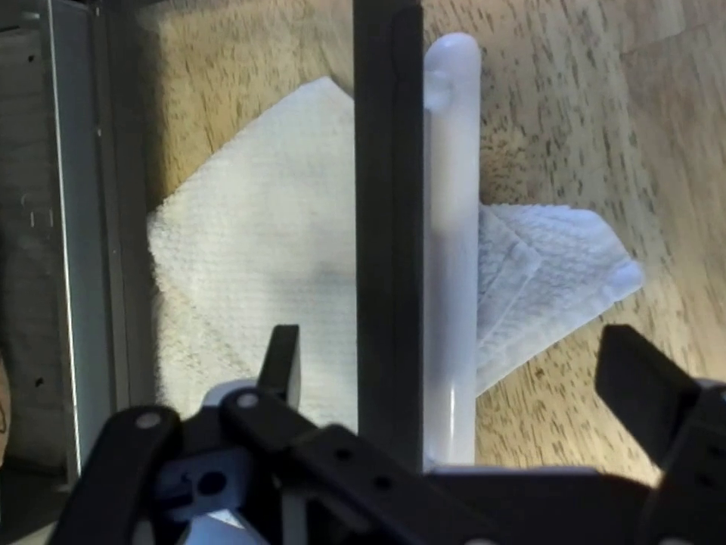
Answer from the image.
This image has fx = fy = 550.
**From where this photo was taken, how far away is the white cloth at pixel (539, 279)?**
0.231 meters

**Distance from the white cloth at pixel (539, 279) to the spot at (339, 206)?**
0.091 meters

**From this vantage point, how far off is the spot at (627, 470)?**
0.236 meters

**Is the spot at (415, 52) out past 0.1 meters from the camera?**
yes

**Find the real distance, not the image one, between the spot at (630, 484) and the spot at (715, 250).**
0.161 meters

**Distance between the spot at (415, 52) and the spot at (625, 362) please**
0.119 meters

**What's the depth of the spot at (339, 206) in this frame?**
0.249 meters

